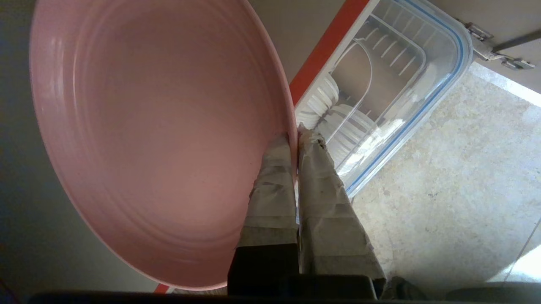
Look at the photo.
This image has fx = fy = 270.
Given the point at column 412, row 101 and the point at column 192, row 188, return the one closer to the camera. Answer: the point at column 192, row 188
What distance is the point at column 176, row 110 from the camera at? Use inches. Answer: 6.4 inches
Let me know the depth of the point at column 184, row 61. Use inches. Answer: 5.9 inches
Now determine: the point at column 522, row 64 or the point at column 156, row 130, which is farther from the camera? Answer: the point at column 522, row 64
